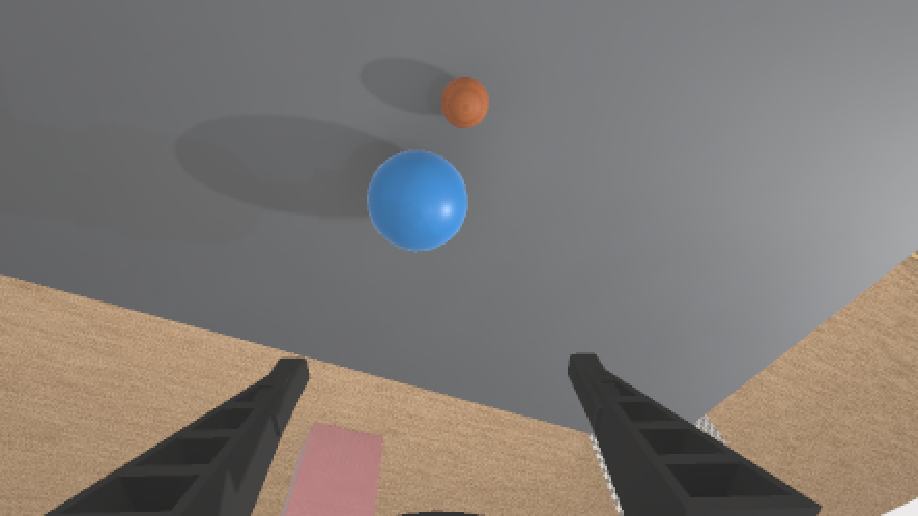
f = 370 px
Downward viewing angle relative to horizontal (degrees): 58°
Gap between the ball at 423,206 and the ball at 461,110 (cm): 2.1cm
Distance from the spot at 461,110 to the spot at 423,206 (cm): 6.3cm
